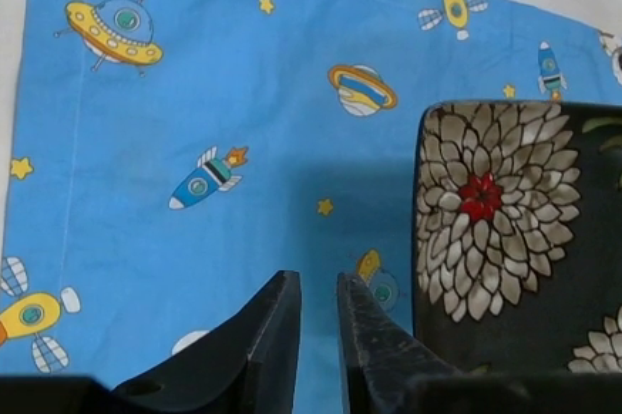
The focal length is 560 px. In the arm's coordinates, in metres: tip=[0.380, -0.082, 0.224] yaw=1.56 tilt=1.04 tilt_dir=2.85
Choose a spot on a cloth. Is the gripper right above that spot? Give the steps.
Cloth: at (229, 74)
Going straight down, the gripper lands at: (180, 277)
Offset right in the image ≈ 0.028 m
Offset up in the image ≈ 0.128 m
Image right, in the arm's axes = (cos(yaw), sin(yaw)) = (cos(1.56), sin(1.56)) = (0.011, 1.000)
Image up, in the arm's axes = (-sin(yaw), cos(yaw)) = (-1.000, 0.011)
Move = offset right · image right + offset up · image up = 0.028 · (0.011, 1.000) + 0.128 · (-1.000, 0.011) = (-0.128, 0.029) m
Target = tip + move = (0.380, -0.082) + (-0.128, 0.029) = (0.252, -0.053) m
Distance to move = √((-0.128)² + 0.029²) = 0.131 m
Lined up (within 0.02 m)? 0.131 ≥ 0.02, so no
